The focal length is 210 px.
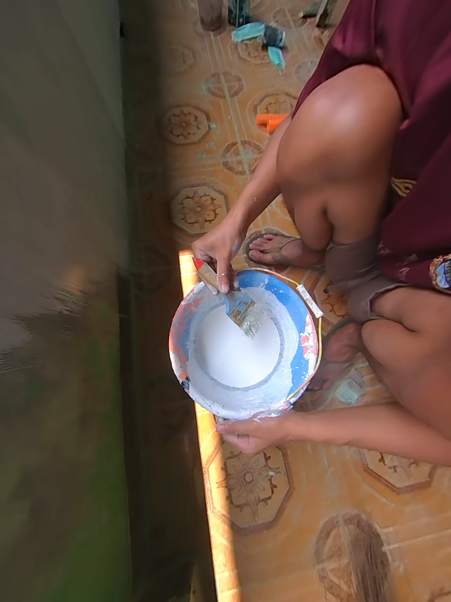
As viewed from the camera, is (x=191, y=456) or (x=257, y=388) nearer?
(x=257, y=388)

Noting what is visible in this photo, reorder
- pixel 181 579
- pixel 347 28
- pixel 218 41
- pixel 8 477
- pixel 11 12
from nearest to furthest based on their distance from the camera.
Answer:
pixel 347 28
pixel 8 477
pixel 181 579
pixel 11 12
pixel 218 41

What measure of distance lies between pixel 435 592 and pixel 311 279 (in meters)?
0.770

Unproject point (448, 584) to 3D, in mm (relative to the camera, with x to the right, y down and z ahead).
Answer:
(507, 645, 476)

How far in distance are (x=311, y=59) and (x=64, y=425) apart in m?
1.540

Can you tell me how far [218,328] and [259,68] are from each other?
1168 mm

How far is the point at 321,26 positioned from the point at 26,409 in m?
1.774

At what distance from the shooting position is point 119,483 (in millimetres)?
429

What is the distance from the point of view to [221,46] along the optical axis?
911mm

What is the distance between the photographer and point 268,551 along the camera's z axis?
1.558 ft

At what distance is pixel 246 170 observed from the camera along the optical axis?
777mm

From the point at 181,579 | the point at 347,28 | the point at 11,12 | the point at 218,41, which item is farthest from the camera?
the point at 218,41

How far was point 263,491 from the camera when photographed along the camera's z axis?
1.680ft

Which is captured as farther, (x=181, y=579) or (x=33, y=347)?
(x=181, y=579)

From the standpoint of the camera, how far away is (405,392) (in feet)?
0.755

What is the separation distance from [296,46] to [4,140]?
1.299 meters

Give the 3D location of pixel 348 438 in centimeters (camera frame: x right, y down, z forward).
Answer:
(18.7, 20.8, 31.7)

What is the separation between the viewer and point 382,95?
7.38 inches

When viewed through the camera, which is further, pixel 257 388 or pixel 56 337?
pixel 257 388

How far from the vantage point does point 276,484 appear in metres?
0.519

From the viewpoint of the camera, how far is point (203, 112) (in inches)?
33.23

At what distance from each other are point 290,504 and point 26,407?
593mm

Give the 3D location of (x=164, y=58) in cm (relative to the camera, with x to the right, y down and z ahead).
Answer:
(-29.0, -115.8, 100.0)
